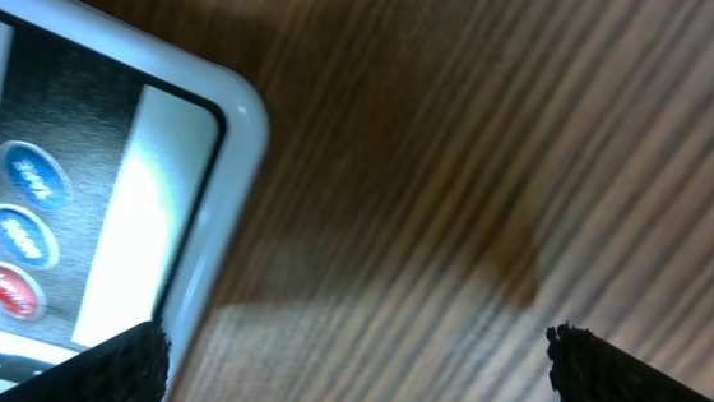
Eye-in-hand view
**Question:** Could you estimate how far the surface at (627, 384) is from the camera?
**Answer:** 0.071 m

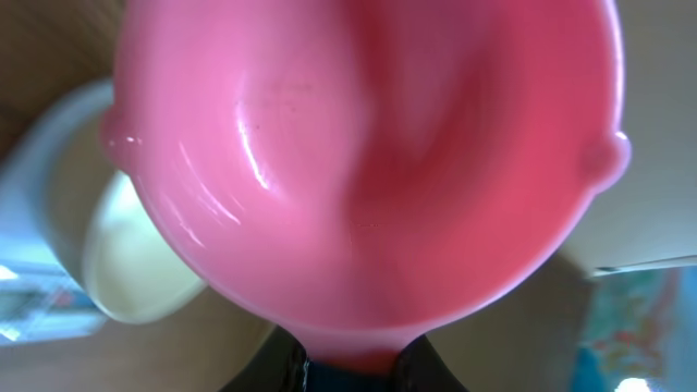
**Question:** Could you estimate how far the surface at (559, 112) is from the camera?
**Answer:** 0.093 m

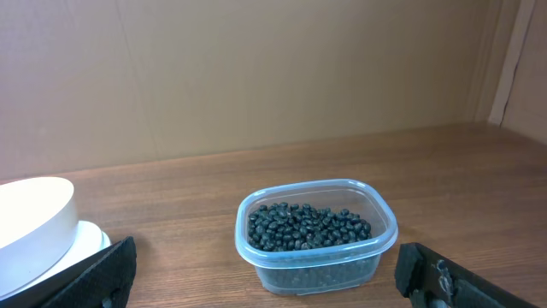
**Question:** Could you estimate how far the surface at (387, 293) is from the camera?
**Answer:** 0.279 m

